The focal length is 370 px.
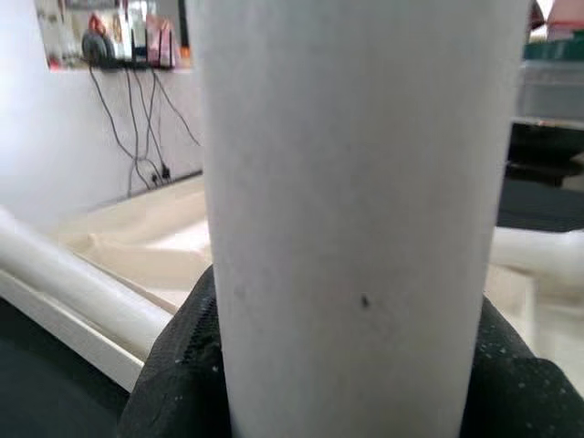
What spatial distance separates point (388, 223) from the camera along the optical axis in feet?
0.18

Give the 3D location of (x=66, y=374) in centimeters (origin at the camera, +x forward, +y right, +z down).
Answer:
(22.8, -14.1, 9.8)

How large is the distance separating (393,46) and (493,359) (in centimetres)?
5.5

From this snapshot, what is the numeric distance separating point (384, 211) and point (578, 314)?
1.066ft

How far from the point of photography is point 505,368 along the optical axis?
6.3cm

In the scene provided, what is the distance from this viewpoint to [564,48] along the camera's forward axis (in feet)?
2.81

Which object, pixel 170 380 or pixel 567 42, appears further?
pixel 567 42

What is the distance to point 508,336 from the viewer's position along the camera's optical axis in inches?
2.67

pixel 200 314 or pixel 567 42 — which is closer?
pixel 200 314

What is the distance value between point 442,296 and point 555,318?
292mm

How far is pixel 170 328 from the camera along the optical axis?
69mm

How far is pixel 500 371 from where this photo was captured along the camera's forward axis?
6.3 cm

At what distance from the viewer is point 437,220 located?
0.06 m

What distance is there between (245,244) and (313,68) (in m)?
0.03

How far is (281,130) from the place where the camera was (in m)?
0.05

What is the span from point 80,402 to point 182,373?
20.3cm

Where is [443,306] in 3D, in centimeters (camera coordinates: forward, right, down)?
(6.0, 2.5, 1.5)

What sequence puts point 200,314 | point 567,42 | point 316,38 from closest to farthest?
point 316,38, point 200,314, point 567,42

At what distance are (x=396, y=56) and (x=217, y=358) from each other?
0.06 m

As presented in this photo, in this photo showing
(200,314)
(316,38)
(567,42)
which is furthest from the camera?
(567,42)

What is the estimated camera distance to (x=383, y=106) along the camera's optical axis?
0.163 feet

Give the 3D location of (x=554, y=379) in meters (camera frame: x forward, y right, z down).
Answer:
(0.061, 0.044, 0.027)
